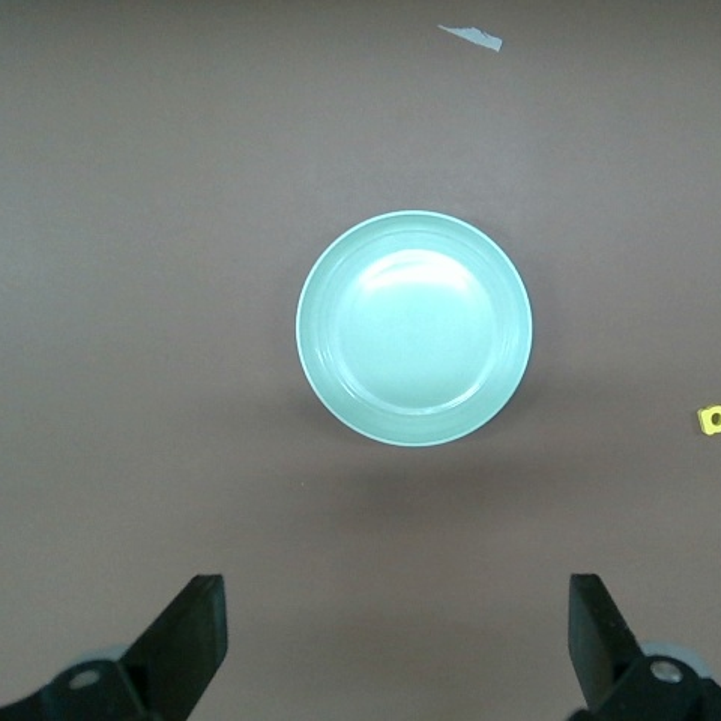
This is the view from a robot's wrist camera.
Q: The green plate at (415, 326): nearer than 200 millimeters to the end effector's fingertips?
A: no
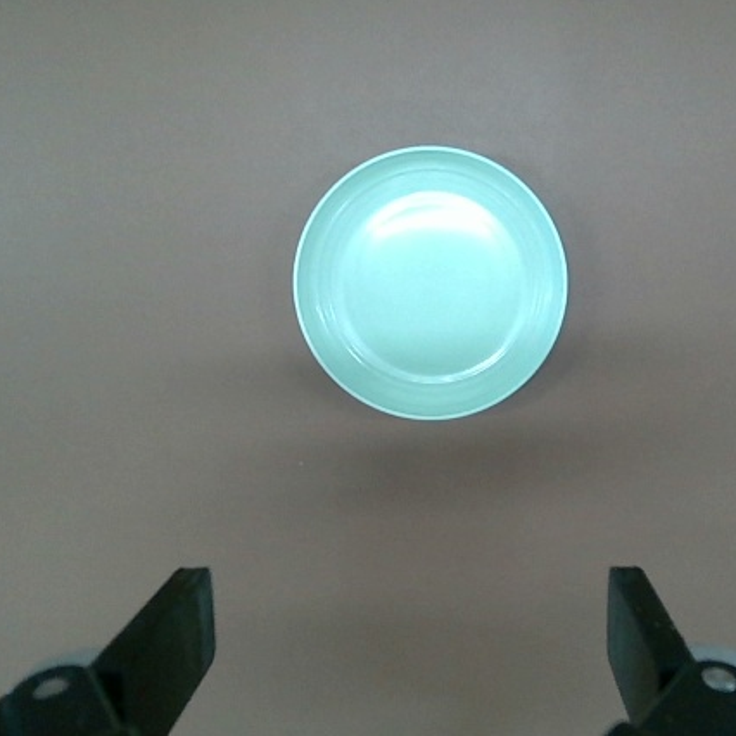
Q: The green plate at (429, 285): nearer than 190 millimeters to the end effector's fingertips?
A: no
